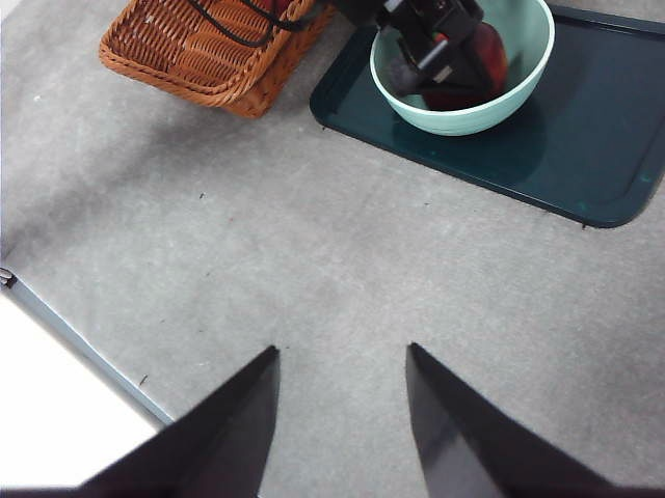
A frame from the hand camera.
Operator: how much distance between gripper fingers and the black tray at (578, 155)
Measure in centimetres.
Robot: About 27 centimetres.
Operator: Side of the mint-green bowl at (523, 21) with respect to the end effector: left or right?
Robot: Right.
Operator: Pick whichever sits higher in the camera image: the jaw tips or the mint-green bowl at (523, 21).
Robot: The mint-green bowl at (523, 21).
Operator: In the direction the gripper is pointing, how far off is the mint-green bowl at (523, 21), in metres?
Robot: About 0.25 metres.
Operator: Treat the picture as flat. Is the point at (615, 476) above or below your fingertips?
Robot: Below.
